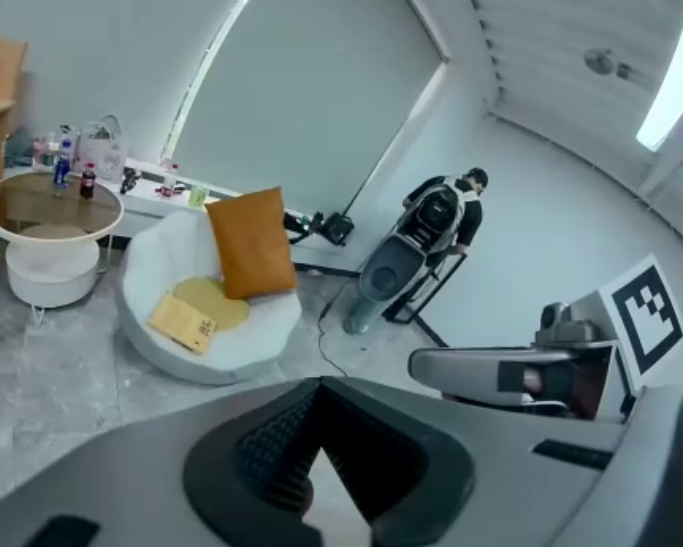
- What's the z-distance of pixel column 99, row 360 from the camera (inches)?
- about 25.8 in
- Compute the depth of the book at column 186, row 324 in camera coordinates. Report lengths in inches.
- about 32.0 in
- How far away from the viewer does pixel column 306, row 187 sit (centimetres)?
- about 202.1 cm
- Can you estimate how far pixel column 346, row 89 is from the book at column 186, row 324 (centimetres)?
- about 191.0 cm
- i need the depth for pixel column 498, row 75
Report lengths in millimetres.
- about 2059 mm
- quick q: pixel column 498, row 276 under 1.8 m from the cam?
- nope
